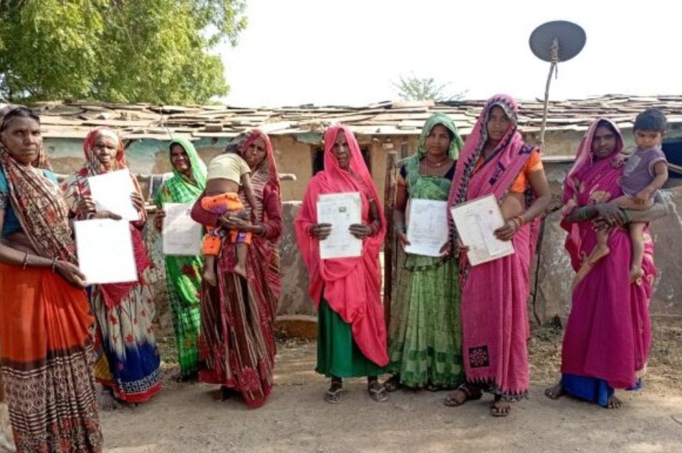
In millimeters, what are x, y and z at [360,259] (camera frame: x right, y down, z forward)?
(137, 233, 3866)

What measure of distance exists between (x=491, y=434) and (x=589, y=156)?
193 cm

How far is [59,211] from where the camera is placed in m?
2.79

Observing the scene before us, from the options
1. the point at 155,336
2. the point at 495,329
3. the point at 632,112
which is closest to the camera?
the point at 495,329

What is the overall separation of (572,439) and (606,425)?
34 centimetres

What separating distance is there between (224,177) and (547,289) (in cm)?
346

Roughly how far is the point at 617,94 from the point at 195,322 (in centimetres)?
1056

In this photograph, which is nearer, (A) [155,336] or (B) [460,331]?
(B) [460,331]

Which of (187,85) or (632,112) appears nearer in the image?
(632,112)

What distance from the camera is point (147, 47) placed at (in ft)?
35.9

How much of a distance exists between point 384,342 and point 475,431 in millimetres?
845

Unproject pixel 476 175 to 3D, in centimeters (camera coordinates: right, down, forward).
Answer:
(87, -33, 359)

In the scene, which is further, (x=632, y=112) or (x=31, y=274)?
(x=632, y=112)

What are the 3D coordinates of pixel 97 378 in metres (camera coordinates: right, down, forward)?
(-1.76, 1.09, 3.95)

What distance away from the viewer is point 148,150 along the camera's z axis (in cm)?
833

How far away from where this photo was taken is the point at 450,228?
3.73 metres

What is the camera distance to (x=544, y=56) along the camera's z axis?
192 inches

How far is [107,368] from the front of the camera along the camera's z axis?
12.8 ft

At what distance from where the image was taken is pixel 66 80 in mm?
10206

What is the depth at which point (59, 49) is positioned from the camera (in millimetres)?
9530

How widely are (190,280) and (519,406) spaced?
260cm

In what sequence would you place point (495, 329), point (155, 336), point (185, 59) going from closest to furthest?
1. point (495, 329)
2. point (155, 336)
3. point (185, 59)

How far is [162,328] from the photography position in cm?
559
